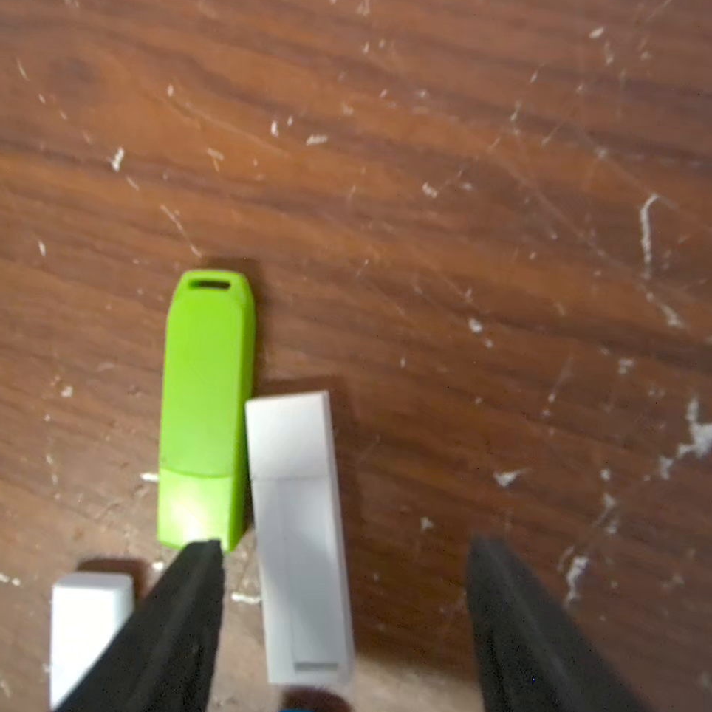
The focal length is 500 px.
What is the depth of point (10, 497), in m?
0.130
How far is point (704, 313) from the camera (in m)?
0.105
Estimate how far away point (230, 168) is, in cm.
12.6
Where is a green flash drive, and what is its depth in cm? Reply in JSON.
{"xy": [210, 339], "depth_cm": 11.5}
